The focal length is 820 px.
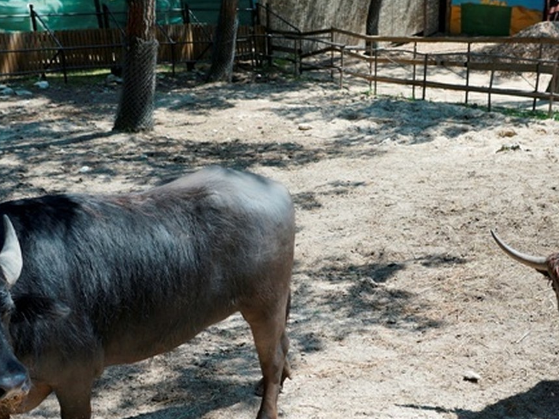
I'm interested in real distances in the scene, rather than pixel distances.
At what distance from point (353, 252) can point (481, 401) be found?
10.0 ft

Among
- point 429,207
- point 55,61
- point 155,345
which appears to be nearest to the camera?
point 155,345

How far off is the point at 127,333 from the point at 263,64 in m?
16.7

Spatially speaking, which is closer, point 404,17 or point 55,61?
point 55,61

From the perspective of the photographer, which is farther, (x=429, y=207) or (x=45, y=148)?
(x=45, y=148)

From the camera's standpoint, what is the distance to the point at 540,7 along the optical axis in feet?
89.7

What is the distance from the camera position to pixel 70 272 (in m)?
4.44

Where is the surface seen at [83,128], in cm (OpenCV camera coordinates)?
(-328, -135, 1402)

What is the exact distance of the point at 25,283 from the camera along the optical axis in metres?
4.25

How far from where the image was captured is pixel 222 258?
4943 millimetres

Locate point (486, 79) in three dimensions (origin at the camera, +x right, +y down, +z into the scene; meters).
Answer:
(5.34, -3.36, 21.20)

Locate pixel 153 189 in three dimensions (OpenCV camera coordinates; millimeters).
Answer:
(-779, -124, 5169)

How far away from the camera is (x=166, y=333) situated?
490 centimetres

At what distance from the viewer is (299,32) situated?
2027 cm

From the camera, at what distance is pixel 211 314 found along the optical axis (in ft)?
16.5

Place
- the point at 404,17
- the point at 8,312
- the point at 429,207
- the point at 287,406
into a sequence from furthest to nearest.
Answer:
1. the point at 404,17
2. the point at 429,207
3. the point at 287,406
4. the point at 8,312

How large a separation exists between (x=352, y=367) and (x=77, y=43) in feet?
47.0

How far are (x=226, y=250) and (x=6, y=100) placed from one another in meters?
12.2

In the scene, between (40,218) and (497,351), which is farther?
(497,351)

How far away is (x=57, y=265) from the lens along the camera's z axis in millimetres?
4397

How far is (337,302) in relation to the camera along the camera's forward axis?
7.64 metres

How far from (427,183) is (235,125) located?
15.5 feet

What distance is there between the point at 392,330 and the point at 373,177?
426cm
